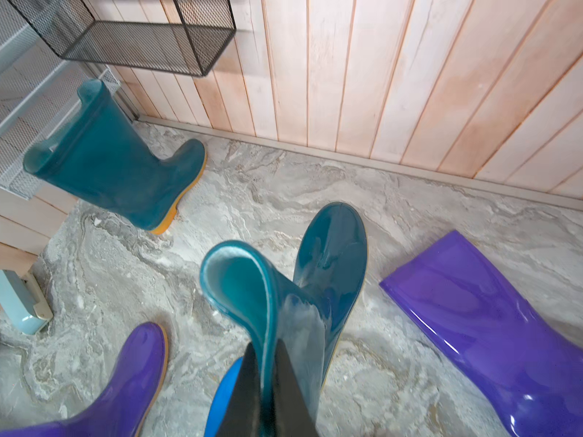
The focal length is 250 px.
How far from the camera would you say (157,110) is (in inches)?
26.79

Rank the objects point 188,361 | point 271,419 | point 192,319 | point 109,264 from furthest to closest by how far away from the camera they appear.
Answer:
point 109,264, point 192,319, point 188,361, point 271,419

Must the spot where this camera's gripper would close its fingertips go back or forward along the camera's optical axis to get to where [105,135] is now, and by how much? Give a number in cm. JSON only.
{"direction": "forward", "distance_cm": 24.0}

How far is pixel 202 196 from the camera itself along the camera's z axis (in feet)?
1.82

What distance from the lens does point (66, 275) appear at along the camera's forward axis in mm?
500

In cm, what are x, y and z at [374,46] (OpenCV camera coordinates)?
(12.3, -24.4, 38.3)

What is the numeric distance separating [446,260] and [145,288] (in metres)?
0.55

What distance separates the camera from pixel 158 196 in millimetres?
469

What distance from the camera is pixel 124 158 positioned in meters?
0.38

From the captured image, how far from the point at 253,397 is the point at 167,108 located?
765mm

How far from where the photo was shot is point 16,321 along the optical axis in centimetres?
41.6

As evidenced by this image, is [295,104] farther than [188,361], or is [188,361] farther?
[295,104]

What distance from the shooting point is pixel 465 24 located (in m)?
0.33

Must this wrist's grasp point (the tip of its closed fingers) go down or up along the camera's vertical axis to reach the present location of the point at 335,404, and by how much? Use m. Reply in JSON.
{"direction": "down", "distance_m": 0.214}

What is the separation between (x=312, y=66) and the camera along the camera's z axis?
0.44 metres

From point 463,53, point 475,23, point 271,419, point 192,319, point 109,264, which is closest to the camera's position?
point 271,419

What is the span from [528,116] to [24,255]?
3.427ft

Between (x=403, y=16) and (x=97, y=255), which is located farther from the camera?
(x=97, y=255)

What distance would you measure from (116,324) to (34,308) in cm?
17.1

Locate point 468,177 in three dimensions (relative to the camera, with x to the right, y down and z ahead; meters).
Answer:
(0.347, -0.076, 0.525)

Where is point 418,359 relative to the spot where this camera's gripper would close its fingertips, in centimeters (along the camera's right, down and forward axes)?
(20.1, 15.2, 30.5)

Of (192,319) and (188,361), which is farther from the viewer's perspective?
(192,319)

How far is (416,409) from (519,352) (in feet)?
0.50

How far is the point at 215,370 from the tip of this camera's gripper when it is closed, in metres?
0.39

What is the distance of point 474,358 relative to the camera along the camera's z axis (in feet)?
1.18

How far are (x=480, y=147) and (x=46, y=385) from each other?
0.89 m

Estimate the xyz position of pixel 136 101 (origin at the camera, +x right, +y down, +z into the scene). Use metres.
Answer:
(-0.467, -0.326, 0.683)
